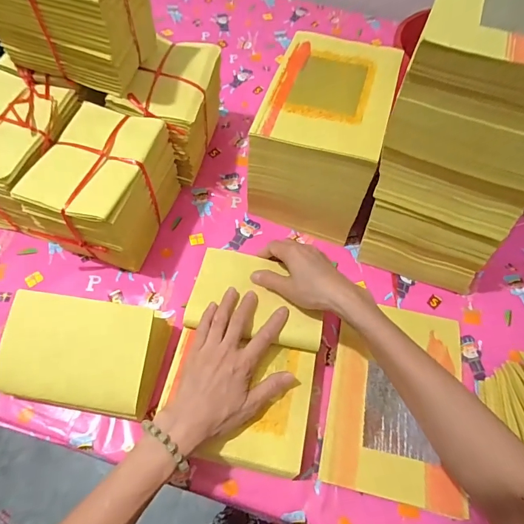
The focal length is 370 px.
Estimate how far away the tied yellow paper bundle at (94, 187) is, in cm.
50.9
